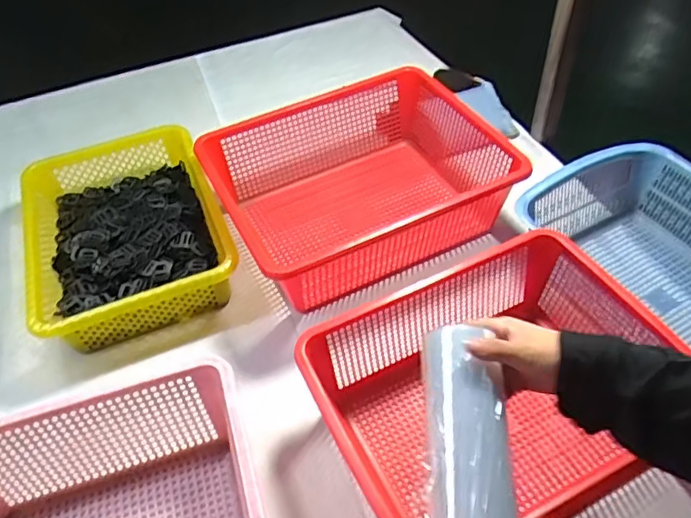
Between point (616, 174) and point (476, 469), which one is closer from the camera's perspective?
point (476, 469)

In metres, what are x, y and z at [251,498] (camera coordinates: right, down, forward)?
(-0.077, 0.197, 0.478)

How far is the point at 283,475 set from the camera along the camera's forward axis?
0.63 meters

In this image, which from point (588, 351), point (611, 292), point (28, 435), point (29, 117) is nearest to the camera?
point (588, 351)

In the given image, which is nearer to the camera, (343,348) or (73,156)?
(343,348)

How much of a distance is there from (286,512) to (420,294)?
270 mm

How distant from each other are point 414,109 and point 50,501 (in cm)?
72.9

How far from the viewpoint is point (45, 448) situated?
1.930ft

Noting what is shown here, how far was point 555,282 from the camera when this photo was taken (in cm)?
68.8

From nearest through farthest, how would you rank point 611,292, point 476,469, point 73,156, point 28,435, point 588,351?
point 476,469 < point 588,351 < point 28,435 < point 611,292 < point 73,156

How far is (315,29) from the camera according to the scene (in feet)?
3.88

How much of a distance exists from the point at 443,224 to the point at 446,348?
31.6 cm

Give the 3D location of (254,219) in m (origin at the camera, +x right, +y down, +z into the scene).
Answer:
(-0.138, -0.060, 0.884)

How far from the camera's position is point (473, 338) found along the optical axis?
0.47 meters

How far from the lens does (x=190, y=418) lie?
2.044 ft

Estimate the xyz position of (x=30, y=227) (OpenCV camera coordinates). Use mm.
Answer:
(-422, -42, 779)

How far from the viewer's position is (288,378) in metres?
0.71

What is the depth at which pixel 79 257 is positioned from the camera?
31.30 inches

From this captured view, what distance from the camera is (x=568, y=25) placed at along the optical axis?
0.82 m

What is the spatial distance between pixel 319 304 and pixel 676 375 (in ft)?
1.46

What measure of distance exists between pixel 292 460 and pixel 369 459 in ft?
0.28

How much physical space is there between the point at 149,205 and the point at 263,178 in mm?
178

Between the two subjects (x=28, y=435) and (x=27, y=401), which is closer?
(x=28, y=435)
